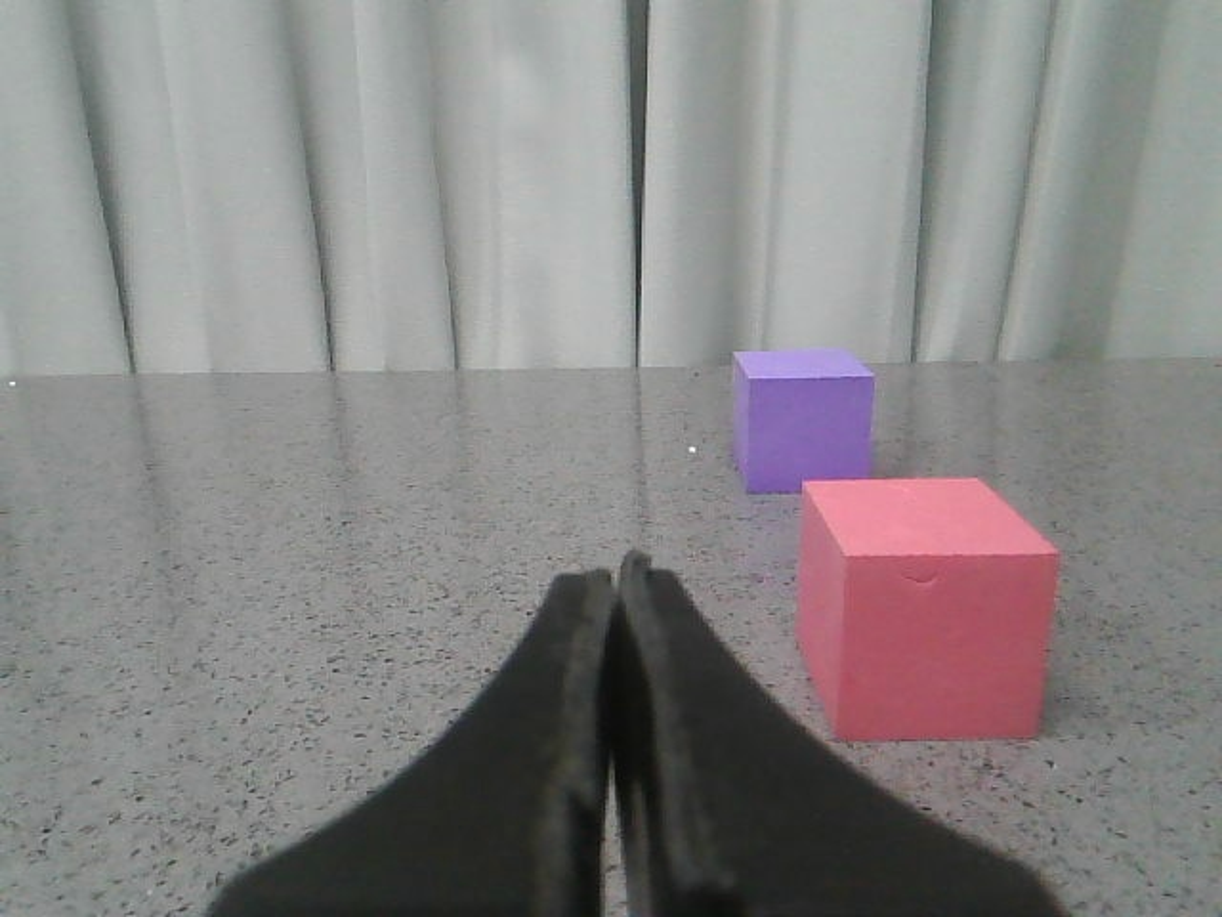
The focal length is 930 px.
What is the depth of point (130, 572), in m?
0.402
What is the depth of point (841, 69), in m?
0.665
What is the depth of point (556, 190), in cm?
69.7
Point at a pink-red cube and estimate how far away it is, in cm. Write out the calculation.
Position in the image: (927, 581)
Endpoints: (927, 480), (927, 738)
Span in the image = 738 - 480 = 258 px
Physical span ≈ 8.0 cm
Distance from the camera = focal length · physical span / span in the image = 930 · 8.0 / 258 = 28.8 cm
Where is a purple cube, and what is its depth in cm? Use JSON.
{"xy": [804, 402], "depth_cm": 45.5}
